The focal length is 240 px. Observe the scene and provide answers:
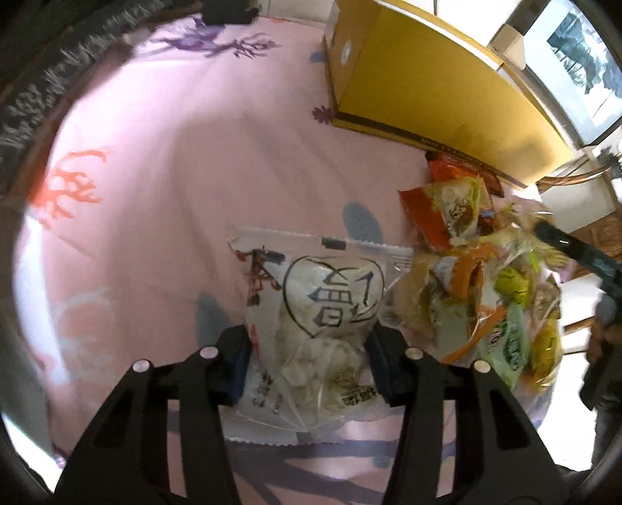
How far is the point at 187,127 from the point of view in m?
0.166

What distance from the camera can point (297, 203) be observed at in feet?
0.533

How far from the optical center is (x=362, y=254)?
98 mm

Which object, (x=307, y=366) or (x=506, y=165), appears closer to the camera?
(x=307, y=366)

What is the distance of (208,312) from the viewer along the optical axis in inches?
5.03

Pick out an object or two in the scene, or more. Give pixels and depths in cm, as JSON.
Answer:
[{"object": "pink tablecloth", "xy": [175, 175], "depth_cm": 15.0}]

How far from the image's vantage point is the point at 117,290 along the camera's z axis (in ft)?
0.379

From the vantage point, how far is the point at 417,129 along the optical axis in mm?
188

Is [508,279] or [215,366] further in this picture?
[508,279]

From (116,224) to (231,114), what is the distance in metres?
0.133

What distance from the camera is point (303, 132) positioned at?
0.187m

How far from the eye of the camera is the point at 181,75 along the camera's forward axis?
0.187 m

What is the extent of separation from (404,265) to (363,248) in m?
0.020

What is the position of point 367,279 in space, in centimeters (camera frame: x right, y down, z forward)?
(2.2, 1.2, 9.0)

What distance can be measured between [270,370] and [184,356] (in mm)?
68

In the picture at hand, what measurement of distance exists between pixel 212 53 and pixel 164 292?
0.962 feet

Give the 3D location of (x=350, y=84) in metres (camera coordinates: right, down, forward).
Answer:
(0.030, -0.125, 0.150)
